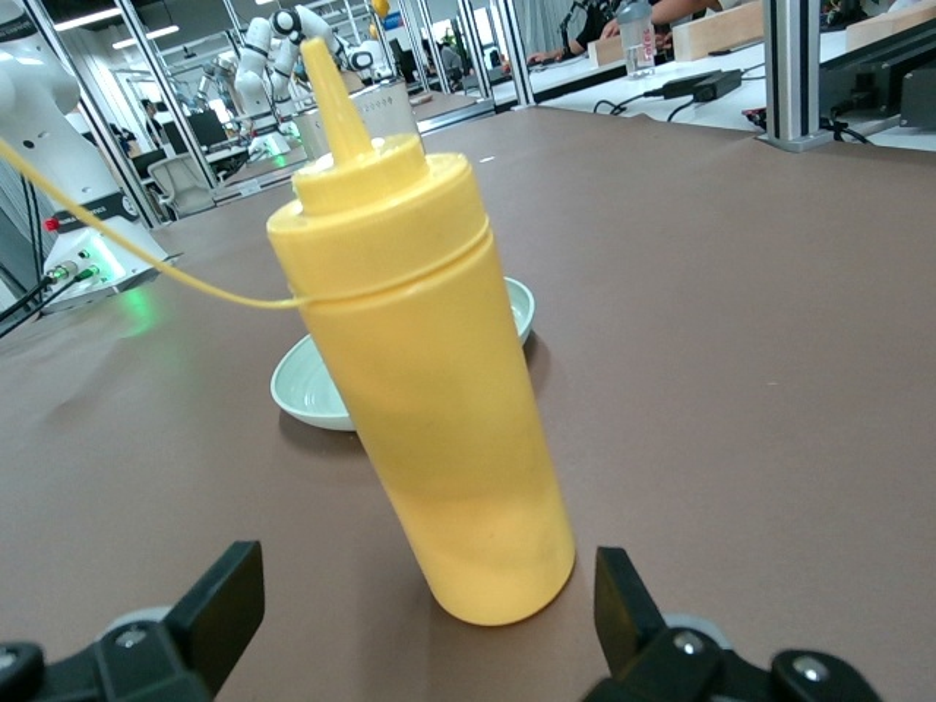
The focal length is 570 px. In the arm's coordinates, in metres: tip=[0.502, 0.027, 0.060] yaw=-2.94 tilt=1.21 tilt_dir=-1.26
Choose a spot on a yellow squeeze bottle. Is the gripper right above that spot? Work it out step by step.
Yellow squeeze bottle: at (385, 240)
Where the gripper would land: (496, 691)
Gap right in the image: about 0.015 m, ignoring height (the point only appears left of the landing spot because of the viewpoint)
Gap up in the image: about 0.020 m
Image right, in the arm's axes = (cos(yaw), sin(yaw)) = (cos(-2.94), sin(-2.94)) = (-0.980, -0.200)
Image up, in the arm's axes = (-sin(yaw), cos(yaw)) = (0.200, -0.980)
Move = gap right * image right + gap up * image up = 0.015 * (-0.980, -0.200) + 0.020 * (0.200, -0.980) = (-0.011, -0.023) m
Target = tip + move = (0.502, 0.027) + (-0.011, -0.023) = (0.491, 0.004) m
Length of the move = sqrt((-0.011)^2 + (-0.023)^2) = 0.025 m
Lined up (within 0.02 m)? 0.025 >= 0.02, so no
